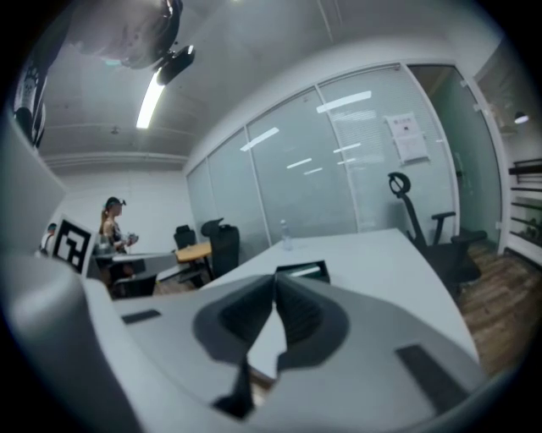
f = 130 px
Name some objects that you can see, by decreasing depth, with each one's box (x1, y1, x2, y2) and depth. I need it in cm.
- black office chair: [174, 229, 196, 249]; 270.5 cm
- wooden table: [175, 242, 213, 280]; 151.5 cm
- black office chair: [210, 225, 240, 278]; 105.6 cm
- black office chair: [201, 218, 224, 238]; 102.2 cm
- clear plastic bottle: [280, 220, 293, 250]; 91.2 cm

